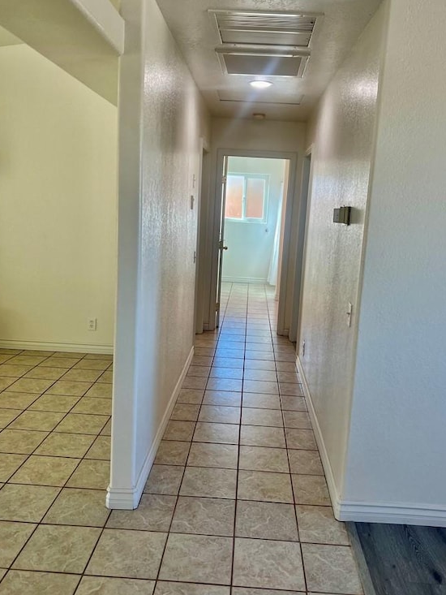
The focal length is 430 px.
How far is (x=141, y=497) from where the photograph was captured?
218 cm

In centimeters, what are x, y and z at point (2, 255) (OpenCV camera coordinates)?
(-200, -39, 398)

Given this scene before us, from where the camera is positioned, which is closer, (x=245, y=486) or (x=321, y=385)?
(x=245, y=486)

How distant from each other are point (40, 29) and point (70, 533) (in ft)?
6.74

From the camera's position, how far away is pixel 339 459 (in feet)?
7.06

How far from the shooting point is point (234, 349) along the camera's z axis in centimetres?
445

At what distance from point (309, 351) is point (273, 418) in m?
0.62

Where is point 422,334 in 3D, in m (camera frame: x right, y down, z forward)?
(0.89, 0.16, 1.91)

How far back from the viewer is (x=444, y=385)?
77.0 inches

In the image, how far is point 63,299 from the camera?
13.2 feet

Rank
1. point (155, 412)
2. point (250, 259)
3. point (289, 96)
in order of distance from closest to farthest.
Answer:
point (155, 412), point (289, 96), point (250, 259)

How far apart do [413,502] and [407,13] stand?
2.14 m

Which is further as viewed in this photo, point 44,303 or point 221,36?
point 44,303

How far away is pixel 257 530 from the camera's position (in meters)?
1.98

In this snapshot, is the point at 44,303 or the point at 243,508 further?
the point at 44,303

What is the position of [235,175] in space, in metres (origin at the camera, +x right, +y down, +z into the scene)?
(0.24, -2.27, 7.99)

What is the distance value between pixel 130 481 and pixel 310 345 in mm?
1743

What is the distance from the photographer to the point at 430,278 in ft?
6.08

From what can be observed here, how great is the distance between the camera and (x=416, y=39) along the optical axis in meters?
1.67

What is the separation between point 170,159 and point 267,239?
5.75 meters

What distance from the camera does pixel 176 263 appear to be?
9.61 feet

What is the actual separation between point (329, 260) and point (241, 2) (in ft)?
4.89

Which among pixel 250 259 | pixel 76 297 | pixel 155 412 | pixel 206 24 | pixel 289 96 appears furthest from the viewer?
pixel 250 259
